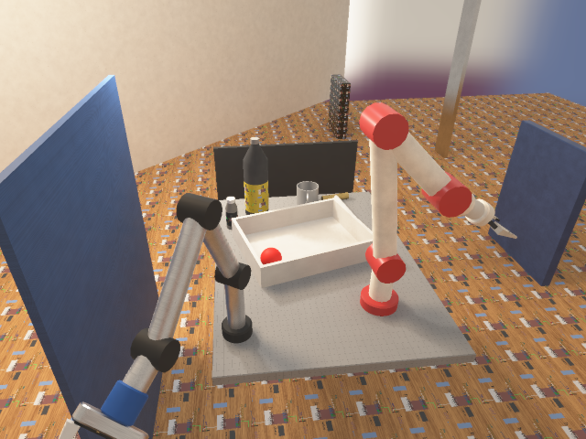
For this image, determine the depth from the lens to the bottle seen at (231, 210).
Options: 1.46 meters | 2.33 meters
1.46 meters
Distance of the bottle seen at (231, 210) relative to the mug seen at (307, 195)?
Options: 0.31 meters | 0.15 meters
0.31 meters
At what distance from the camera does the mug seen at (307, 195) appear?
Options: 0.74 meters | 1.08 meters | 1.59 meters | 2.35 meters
1.59 meters
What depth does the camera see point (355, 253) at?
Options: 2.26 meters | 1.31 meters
1.31 meters
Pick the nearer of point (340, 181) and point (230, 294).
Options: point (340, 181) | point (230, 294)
point (230, 294)
